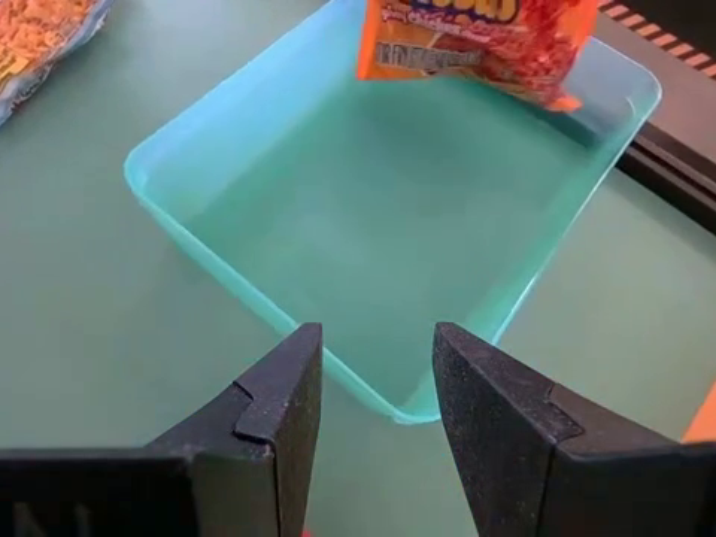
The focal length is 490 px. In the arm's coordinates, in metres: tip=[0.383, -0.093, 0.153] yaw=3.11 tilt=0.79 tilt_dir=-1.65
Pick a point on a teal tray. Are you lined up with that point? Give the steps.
Teal tray: pixel (318, 240)
Going straight down, the gripper lands at: (348, 431)
Offset right in the image ≈ -0.017 m
Offset up in the image ≈ 0.109 m
Image right, in the arm's axes = (cos(yaw), sin(yaw)) = (cos(3.11), sin(3.11)) = (-1.000, 0.032)
Image up, in the arm's axes = (-sin(yaw), cos(yaw)) = (-0.032, -1.000)
Move = offset right × image right + offset up × image up = -0.017 × (-1.000, 0.032) + 0.109 × (-0.032, -1.000) = (0.014, -0.110) m
Target = tip + move = (0.383, -0.093) + (0.014, -0.110) = (0.397, -0.203) m
Length of the move = √(0.014² + (-0.110)²) = 0.111 m
Lined up (within 0.02 m)? 0.111 ≥ 0.02, so no
